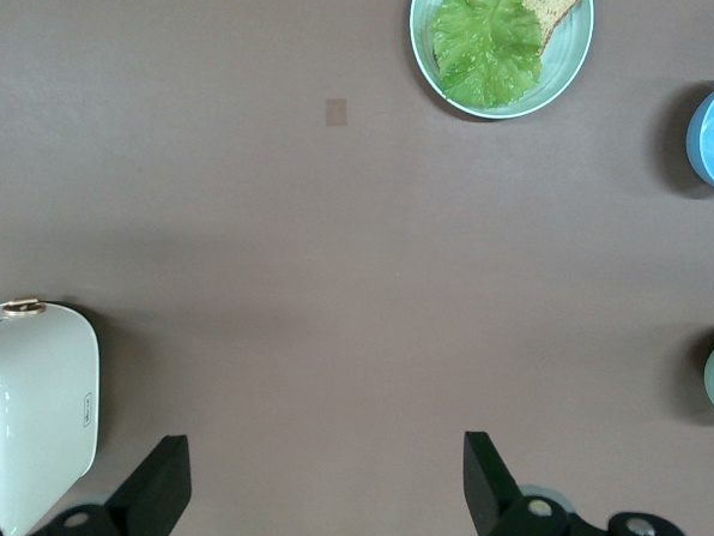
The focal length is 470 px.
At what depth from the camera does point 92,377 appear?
54.9cm

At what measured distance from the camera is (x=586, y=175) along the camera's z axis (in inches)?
21.53

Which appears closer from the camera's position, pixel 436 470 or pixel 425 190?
pixel 425 190

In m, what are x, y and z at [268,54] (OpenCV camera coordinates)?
(-0.098, -0.237, 0.514)

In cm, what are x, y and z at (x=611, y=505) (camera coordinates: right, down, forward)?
(35.0, 32.6, 63.2)

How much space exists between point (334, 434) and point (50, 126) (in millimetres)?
500

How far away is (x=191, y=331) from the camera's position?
1.876ft

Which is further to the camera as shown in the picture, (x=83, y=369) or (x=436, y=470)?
(x=436, y=470)

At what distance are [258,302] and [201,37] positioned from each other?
306 millimetres

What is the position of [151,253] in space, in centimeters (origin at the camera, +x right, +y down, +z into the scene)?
(-24.5, -1.7, 55.2)

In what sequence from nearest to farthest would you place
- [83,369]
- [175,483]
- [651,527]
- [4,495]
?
[651,527] → [175,483] → [4,495] → [83,369]

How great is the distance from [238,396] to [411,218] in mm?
311

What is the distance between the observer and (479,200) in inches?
21.64

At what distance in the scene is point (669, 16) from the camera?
1.690 feet

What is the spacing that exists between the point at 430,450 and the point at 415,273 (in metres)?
0.24

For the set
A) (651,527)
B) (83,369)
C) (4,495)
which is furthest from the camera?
(83,369)

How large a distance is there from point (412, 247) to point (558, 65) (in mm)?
259

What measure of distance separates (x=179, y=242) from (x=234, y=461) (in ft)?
0.96

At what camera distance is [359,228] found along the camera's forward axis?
0.55m

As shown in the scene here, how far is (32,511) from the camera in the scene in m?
0.47

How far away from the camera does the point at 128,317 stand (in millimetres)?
567

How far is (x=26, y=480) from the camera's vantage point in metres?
0.46

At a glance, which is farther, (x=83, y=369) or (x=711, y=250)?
(x=711, y=250)
